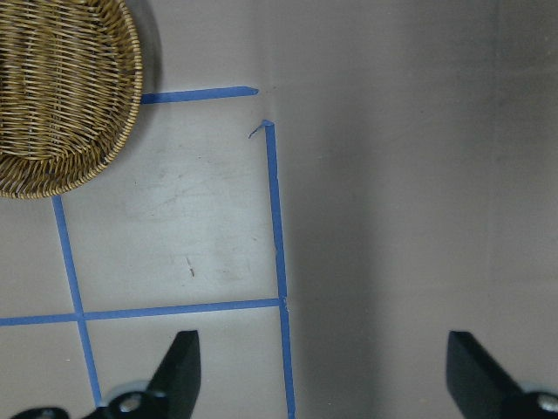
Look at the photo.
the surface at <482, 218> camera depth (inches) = 18.0
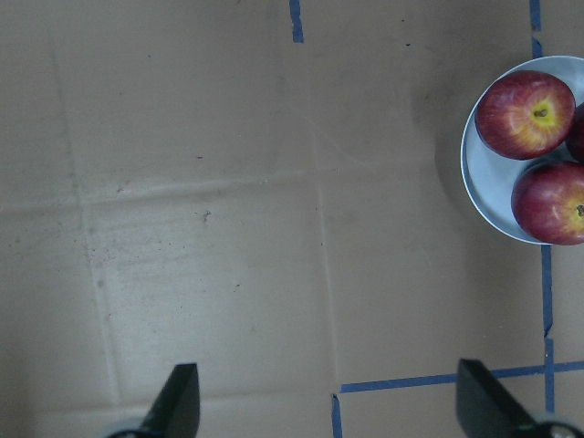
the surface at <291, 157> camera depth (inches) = 17.3
